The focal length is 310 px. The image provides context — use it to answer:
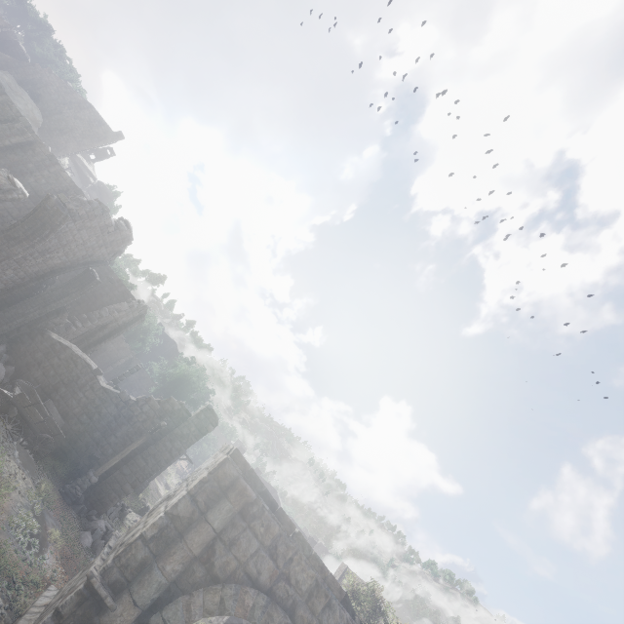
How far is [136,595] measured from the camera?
6.76m

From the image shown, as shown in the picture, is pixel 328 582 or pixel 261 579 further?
pixel 328 582

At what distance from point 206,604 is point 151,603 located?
1.19m

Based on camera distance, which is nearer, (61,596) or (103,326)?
(61,596)

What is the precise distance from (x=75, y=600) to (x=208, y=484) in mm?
3189

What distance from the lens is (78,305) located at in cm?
2542

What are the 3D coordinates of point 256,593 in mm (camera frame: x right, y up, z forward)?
(-1350, -6892, 7645)

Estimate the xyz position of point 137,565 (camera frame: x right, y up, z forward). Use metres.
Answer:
(-3.97, -5.78, 7.12)

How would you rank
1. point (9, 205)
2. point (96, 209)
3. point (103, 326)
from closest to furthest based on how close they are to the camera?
point (96, 209) → point (9, 205) → point (103, 326)

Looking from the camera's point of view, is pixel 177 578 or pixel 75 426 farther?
pixel 75 426

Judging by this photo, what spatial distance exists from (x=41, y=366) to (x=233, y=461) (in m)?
13.8

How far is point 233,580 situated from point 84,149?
206 ft

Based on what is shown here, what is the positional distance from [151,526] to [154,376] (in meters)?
44.8

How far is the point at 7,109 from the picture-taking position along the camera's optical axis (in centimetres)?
1822

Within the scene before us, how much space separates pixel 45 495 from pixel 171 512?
8.34 metres

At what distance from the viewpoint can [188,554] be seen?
734 cm

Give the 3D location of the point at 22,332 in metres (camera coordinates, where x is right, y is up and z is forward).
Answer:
(-14.46, -1.05, 15.61)

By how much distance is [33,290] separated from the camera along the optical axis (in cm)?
1655

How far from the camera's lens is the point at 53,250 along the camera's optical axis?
490 inches

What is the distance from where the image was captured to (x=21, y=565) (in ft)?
28.3

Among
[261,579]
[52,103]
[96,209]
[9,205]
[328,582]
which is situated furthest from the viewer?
[52,103]

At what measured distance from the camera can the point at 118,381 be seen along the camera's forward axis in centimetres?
2789

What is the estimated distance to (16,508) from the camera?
32.1 feet
